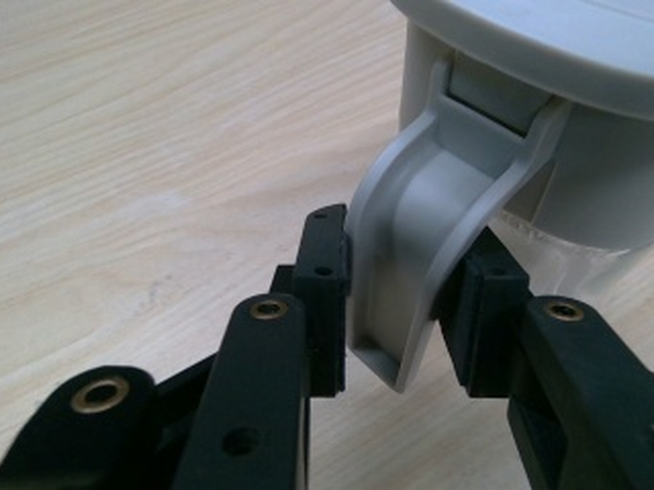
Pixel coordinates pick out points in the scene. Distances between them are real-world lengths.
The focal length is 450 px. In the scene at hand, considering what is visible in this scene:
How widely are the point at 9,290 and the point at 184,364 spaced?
8.1 centimetres

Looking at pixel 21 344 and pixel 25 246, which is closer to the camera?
pixel 21 344

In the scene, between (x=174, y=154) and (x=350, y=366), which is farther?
(x=174, y=154)

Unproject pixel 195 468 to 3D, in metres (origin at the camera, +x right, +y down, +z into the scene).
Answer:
(-0.014, 0.024, 0.049)

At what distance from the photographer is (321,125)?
0.707ft

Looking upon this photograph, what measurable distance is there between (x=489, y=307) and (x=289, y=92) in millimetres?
182

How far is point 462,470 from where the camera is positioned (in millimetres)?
133

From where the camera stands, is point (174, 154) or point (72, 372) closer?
point (72, 372)

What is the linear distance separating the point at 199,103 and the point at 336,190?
0.304 ft

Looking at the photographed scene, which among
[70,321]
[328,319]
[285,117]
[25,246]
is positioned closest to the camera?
[328,319]

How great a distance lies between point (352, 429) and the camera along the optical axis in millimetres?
142

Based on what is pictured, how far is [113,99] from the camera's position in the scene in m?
0.24

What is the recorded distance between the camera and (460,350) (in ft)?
0.29

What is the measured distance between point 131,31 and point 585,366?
0.29 meters

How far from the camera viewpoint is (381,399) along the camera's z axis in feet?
0.48

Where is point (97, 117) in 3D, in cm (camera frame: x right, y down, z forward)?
(-11.5, -6.4, 23.2)

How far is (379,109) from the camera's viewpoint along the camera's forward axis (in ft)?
0.71

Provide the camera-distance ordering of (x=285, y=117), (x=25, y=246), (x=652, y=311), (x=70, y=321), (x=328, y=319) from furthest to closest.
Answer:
(x=285, y=117)
(x=25, y=246)
(x=70, y=321)
(x=652, y=311)
(x=328, y=319)

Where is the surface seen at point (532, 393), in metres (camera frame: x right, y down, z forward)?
(0.036, 0.026, 0.074)

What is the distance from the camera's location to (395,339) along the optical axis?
10.1cm

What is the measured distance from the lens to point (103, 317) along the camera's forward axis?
0.17 meters

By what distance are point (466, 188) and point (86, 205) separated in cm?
17.8

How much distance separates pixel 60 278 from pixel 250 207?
7.9cm
